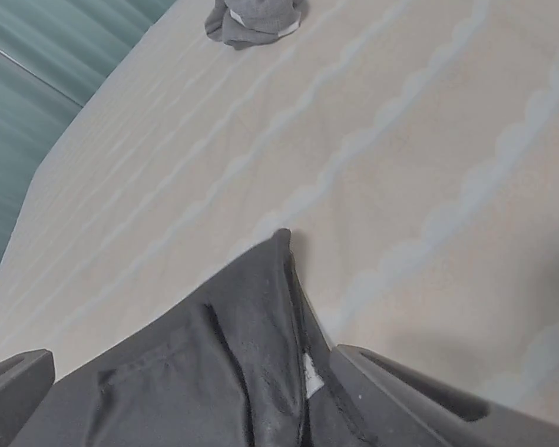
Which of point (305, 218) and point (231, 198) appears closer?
point (305, 218)

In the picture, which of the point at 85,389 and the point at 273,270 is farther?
the point at 85,389

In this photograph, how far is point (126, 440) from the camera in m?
0.171

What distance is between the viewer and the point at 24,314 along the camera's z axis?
0.404 meters

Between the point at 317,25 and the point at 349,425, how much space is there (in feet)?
1.100

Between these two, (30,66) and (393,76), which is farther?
(30,66)

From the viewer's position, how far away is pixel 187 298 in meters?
0.208

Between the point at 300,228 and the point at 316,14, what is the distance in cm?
25.5

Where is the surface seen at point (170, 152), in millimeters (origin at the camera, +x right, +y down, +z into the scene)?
(-129, -86, 347)

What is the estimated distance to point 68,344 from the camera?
28.3 centimetres

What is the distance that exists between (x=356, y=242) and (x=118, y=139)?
1.647 ft

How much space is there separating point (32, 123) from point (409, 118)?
187.6cm

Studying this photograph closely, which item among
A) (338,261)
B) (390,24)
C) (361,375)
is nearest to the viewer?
(361,375)

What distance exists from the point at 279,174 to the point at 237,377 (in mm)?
142

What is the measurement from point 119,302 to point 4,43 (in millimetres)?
1627

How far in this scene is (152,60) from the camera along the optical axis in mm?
649

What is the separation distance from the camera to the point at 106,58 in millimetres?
1221

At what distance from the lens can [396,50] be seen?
0.217 m

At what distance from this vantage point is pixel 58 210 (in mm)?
549

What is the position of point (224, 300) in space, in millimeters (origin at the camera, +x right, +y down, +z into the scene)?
(-33, 48, 188)

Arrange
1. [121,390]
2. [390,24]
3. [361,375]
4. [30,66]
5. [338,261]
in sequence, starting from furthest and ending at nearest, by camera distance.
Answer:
[30,66], [390,24], [121,390], [338,261], [361,375]

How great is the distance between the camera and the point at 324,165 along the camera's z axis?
0.210 metres

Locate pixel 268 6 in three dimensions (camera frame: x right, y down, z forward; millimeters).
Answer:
(1, -226, 283)
